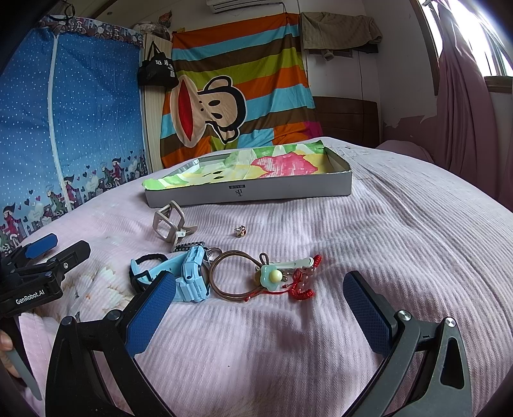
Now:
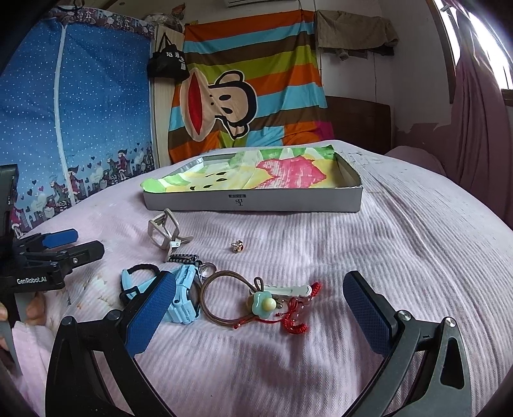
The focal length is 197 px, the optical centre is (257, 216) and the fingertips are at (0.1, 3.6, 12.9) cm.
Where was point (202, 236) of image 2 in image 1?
[205, 226]
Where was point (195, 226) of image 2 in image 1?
[198, 218]
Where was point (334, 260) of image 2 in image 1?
[331, 237]
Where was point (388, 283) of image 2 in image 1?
[383, 247]
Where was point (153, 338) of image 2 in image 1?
[165, 317]
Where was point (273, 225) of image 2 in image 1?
[271, 211]
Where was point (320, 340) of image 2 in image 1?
[328, 302]
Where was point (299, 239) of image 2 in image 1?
[297, 221]
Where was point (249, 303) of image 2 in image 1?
[257, 277]
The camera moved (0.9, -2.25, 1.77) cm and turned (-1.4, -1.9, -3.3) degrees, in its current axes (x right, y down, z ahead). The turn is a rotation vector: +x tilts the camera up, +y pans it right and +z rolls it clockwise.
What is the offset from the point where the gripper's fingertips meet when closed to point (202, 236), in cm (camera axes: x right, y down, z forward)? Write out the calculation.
Same point in image 1: (205, 226)
Lens distortion: small
Without the rotation = (205, 226) rotated by (1.4, 1.9, 3.3) degrees = (212, 218)
Shift in y = 218 − 236 = -18 px
Pixels from centre = 218 − 216 = 2 px
Depth = (focal length × move down − pixels from centre × move ahead) / shift = (197 × (-2.25) − 2 × 1.77) / (-18) = (-443.25 − 3.54) / (-18) = -446.79 / (-18) = 24.8 cm
Right of the camera ≈ -7.2 cm
Down from the camera ≈ 2.6 cm
From the fingertips = (right, down, depth) − fingertips = (-7.2, 2.6, 24.8) − (0.1, 3.6, 12.9) = (-7.3, -1.0, 11.9) cm
If I closed now, would that point be between the fingertips? no
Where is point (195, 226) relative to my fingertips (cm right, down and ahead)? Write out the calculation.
Same point in image 1: (198, 218)
Lens distortion: small
Without the rotation = (198, 218) rotated by (1.4, 1.9, 3.3) degrees = (205, 210)
Shift in y = 210 − 226 = -16 px
Pixels from centre = 210 − 216 = -6 px
Depth = (focal length × move down − pixels from centre × move ahead) / shift = (197 × (-2.25) − (-6) × 1.77) / (-16) = (-443.25 − (-10.62)) / (-16) = -432.63 / (-16) = 27.0 cm
Right of the camera ≈ -8.8 cm
Down from the camera ≈ 1.4 cm
From the fingertips = (right, down, depth) − fingertips = (-8.8, 1.4, 27.0) − (0.1, 3.6, 12.9) = (-8.9, -2.2, 14.1) cm
If I closed now, would that point be between the fingertips? no
